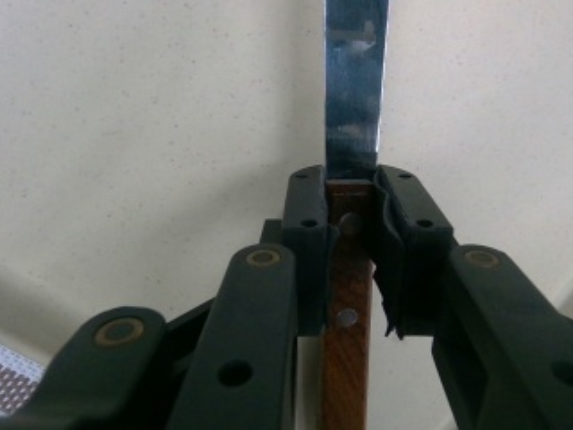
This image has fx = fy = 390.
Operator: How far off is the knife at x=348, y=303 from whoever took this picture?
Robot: Measured from the camera, the knife at x=348, y=303 is 10.1 cm away.
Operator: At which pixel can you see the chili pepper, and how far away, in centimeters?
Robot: I can't spot any chili pepper.
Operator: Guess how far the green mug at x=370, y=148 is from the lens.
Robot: This image doesn't seem to have a green mug in it.
